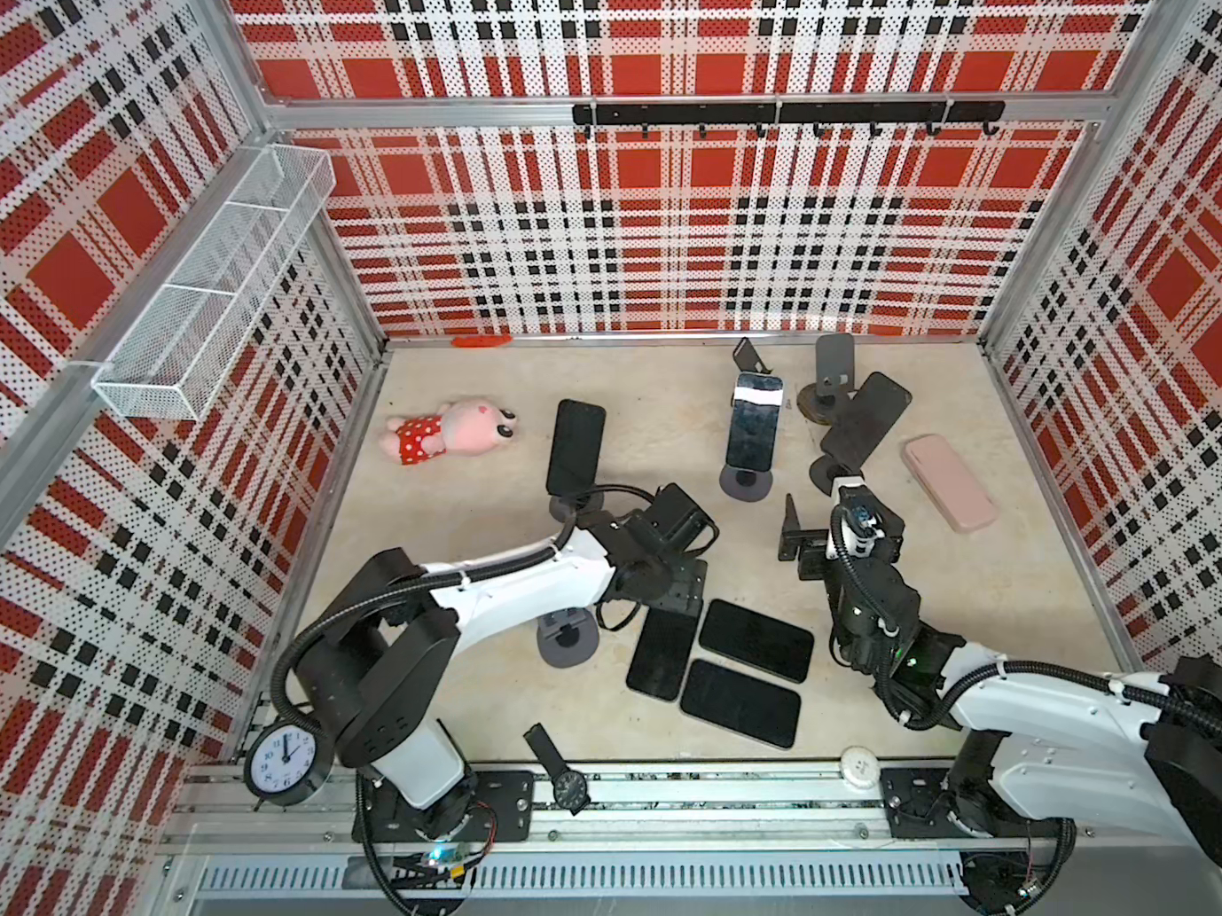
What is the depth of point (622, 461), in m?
1.06
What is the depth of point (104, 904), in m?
0.66
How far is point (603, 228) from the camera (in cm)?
110.5
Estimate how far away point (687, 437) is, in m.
1.10
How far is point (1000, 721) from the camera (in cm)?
56.5
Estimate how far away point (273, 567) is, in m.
0.95
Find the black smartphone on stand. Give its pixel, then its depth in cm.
(763, 709), 81.9 cm
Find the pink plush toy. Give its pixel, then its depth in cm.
(466, 426), 100.1 cm
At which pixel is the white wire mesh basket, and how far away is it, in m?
(171, 362), 0.693 m
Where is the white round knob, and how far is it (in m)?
(860, 767), 0.766 m
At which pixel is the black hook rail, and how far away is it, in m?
(816, 113), 0.895 m
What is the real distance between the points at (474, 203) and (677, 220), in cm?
33.1
